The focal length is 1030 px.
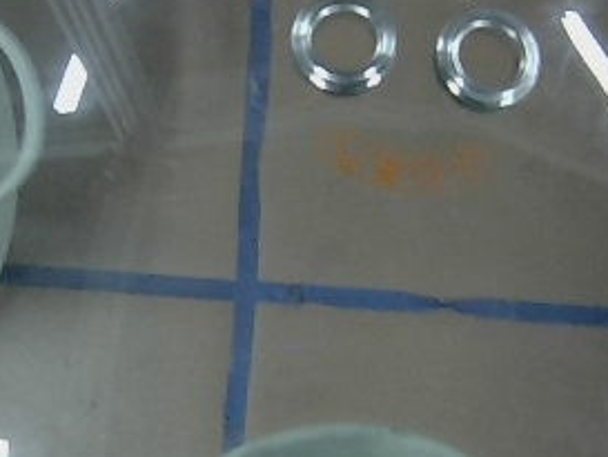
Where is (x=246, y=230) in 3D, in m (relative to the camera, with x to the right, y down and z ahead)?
(-0.026, 0.001, 0.469)

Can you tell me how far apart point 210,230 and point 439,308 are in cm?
11.3

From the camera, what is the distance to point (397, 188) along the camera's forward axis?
0.469m

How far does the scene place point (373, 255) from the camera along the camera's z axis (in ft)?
1.565

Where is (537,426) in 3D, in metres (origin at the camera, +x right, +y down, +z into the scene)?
(0.109, 0.093, 0.480)

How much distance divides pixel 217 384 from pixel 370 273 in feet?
0.290

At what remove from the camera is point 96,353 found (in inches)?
18.40

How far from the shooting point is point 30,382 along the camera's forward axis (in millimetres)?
493

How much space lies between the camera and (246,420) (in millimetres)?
476

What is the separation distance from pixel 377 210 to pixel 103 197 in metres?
0.124

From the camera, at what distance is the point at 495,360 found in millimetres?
481

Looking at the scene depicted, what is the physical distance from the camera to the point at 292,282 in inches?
18.71

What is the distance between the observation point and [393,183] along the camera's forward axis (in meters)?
0.470

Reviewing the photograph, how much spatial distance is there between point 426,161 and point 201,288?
0.384ft

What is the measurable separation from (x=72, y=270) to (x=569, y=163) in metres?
0.225

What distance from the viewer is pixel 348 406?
47.6 centimetres

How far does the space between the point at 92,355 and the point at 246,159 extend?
0.375 ft

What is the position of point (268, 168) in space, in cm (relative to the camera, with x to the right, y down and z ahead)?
(-1.6, -2.7, 46.2)
